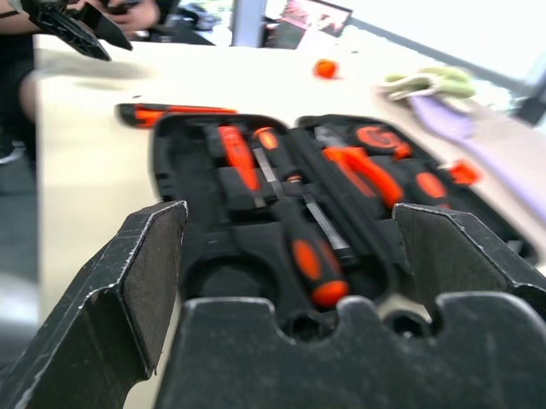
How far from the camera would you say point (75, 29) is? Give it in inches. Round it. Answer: 16 inches.
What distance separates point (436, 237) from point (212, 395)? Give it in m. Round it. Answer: roughly 0.06 meters
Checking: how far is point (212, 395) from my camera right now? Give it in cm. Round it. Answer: Around 4 centimeters.
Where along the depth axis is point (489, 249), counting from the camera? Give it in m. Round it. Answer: 0.06 meters, roughly.
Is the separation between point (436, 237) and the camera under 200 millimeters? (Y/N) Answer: Y
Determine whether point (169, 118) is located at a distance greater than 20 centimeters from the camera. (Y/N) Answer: Y
